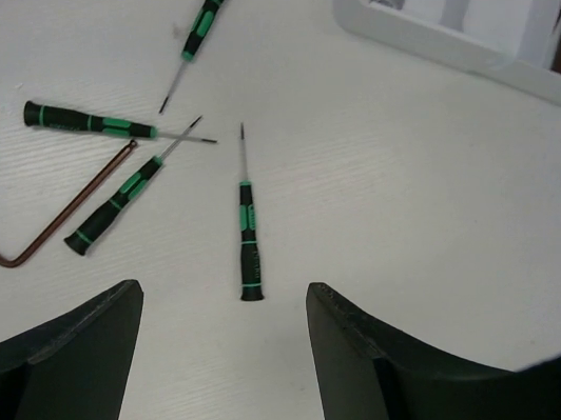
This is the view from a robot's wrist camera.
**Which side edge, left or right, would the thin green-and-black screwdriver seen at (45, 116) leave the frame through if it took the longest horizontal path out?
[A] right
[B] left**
[A] right

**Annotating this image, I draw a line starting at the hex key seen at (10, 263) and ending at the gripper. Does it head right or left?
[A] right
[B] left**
[A] right

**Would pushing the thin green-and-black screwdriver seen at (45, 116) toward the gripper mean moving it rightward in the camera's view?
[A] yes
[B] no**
[A] yes

